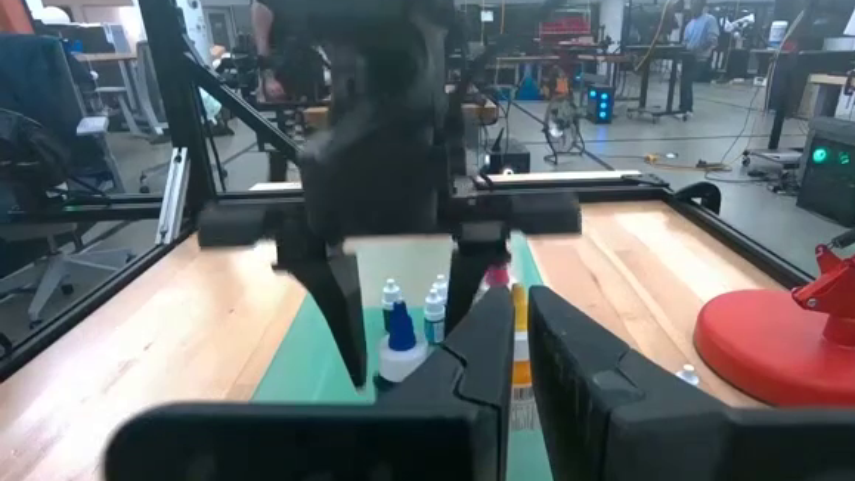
How far ahead of the fingertips is the red lamp located at 792,344, measured along the gripper's pointing direction (centimetres)?
21.8 cm

lateral offset of the red lamp located at 792,344 from the gripper fingers (centimetres)?
23.5 cm to the right

